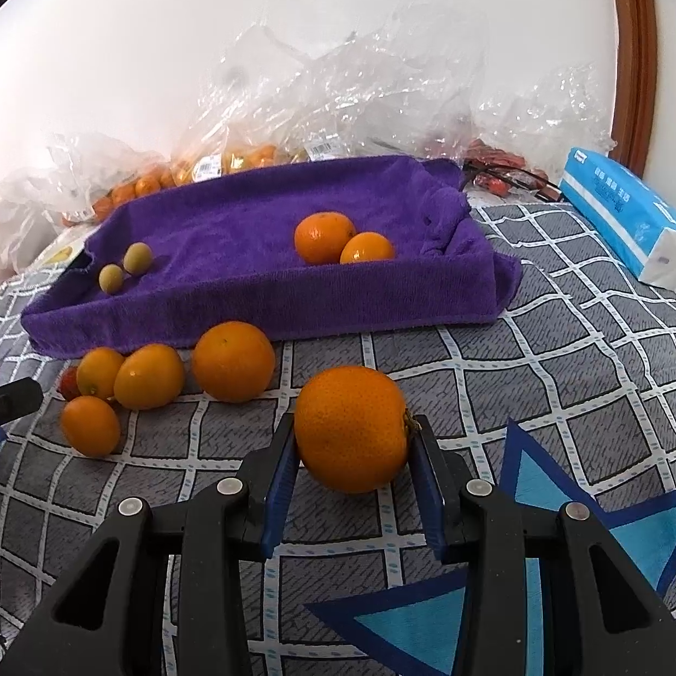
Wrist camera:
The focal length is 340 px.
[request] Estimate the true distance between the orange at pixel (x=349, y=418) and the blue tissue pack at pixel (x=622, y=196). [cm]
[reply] My estimate is 28.2 centimetres.
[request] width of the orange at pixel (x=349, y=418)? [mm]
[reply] About 35 millimetres.
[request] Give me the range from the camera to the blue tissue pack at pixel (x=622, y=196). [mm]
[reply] Its depth is about 194 millimetres.
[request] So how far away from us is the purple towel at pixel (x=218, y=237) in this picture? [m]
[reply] Estimated at 0.269 metres.
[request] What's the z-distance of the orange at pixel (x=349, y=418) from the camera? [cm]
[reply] I'd say 9.5 centimetres.
